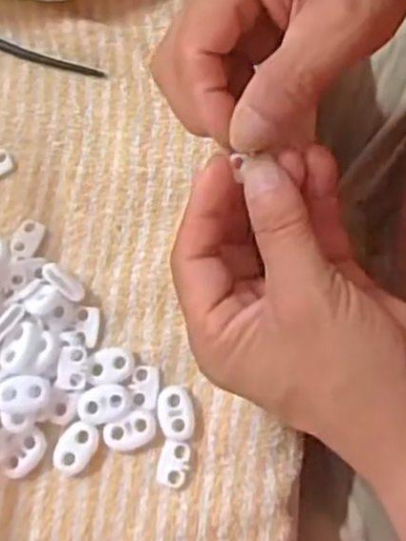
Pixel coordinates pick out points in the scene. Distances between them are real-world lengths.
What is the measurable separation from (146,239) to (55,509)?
0.395ft

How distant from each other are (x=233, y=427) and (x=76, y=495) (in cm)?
7.2

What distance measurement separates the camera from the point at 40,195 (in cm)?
35.1

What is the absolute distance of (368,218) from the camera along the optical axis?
39.6 cm

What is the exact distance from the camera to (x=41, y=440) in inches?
12.84

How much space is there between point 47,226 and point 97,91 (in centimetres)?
7.4

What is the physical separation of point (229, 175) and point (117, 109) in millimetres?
100

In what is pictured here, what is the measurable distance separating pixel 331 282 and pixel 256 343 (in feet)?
0.125

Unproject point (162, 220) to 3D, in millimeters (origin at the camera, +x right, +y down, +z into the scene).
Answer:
(-19, -24, 347)

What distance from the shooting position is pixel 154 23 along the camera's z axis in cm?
36.4

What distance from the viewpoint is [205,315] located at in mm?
285

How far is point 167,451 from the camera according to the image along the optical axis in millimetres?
325

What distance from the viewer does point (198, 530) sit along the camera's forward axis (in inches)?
12.65

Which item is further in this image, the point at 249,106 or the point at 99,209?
the point at 99,209

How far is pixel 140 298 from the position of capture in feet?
1.115

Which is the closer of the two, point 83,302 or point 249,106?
point 249,106

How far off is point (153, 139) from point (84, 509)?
167 mm

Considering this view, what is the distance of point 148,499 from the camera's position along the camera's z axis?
0.327m

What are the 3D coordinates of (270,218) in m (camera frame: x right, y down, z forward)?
(0.026, -0.020, 0.272)

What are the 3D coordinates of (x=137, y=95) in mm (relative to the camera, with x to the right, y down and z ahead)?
(-34, -89, 357)
